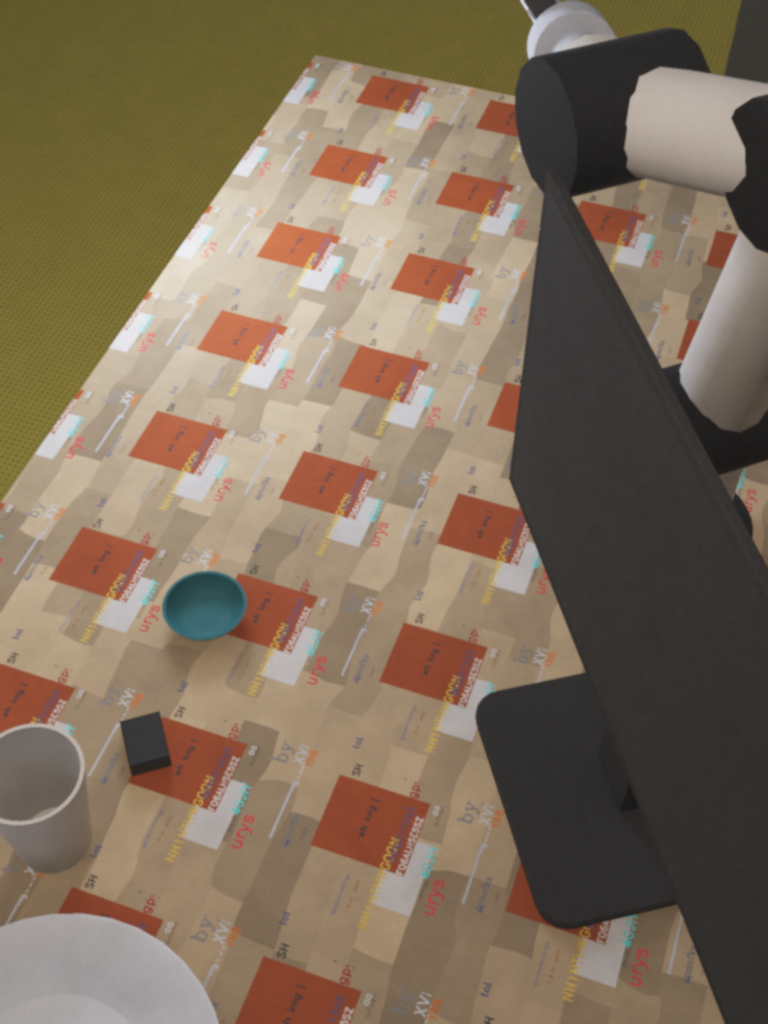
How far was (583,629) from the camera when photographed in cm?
106.8

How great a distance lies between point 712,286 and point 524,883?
2.530 feet

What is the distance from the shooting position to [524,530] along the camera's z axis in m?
1.298

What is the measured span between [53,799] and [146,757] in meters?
0.082

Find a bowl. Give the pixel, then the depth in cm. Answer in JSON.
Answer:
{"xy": [204, 605], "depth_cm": 123.4}

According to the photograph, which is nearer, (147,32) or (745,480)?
(745,480)

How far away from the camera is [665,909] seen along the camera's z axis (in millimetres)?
1055

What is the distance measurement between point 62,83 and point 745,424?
2357 millimetres

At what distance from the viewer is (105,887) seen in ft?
3.489

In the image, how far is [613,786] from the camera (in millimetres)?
1100

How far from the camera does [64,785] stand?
1.079m

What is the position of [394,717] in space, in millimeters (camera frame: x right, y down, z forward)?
(9, 181, 1164)

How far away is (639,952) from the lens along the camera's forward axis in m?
1.033

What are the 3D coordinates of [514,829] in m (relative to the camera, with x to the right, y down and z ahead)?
(0.107, 0.261, 1.087)

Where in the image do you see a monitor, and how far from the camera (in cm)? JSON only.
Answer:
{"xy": [638, 639], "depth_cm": 93.9}

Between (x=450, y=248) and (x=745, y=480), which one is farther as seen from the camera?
(x=450, y=248)

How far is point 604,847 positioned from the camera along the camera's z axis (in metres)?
1.077

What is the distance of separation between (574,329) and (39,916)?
0.604 meters

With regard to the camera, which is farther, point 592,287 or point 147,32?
point 147,32
